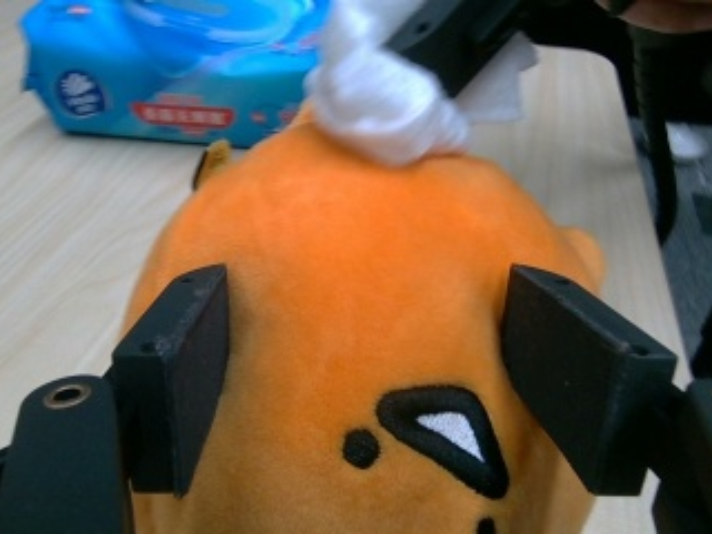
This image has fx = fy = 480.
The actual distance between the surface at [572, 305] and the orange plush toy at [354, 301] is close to 3.6 cm.
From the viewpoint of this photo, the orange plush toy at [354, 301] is 8.8 cm away.
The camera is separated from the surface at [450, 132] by 11.8 cm.
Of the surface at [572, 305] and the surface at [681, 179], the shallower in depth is the surface at [572, 305].
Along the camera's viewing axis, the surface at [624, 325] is 7.5 cm out.
